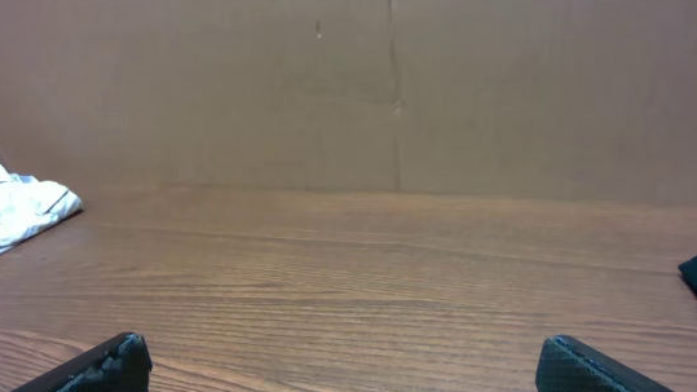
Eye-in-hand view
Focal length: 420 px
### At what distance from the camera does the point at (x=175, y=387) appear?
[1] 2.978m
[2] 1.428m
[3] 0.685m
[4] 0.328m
[4] 0.328m

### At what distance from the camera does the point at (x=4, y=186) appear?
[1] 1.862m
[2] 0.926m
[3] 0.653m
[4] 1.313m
[3] 0.653m

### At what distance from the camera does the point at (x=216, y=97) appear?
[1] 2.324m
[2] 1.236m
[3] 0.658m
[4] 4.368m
[3] 0.658m

